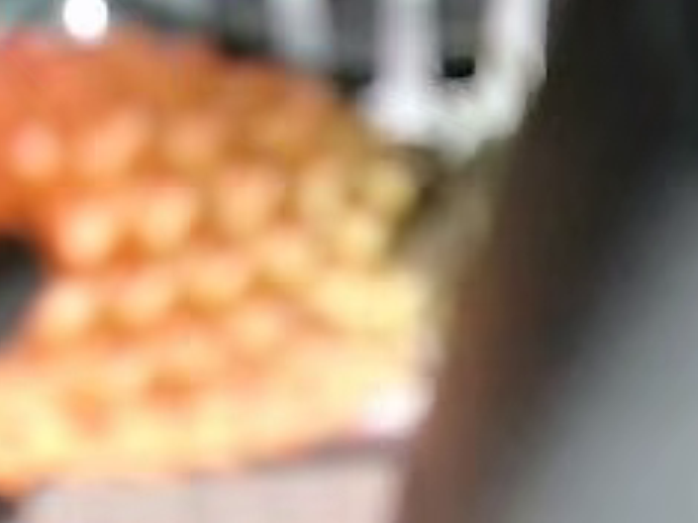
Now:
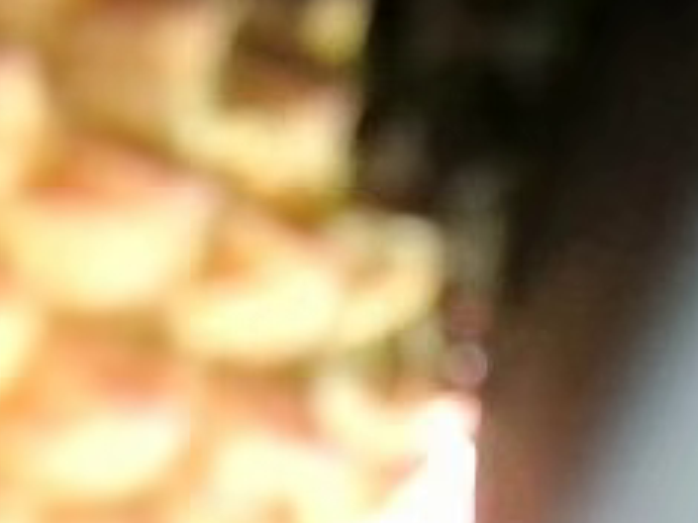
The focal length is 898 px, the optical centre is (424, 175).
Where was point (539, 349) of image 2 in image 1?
on the gripper
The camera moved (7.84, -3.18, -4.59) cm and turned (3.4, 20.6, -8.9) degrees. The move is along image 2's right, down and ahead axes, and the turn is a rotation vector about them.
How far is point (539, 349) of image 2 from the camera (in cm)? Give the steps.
Same point in image 1: it moves with the camera, so can't triangulate
Depth ≈ 8.3 cm
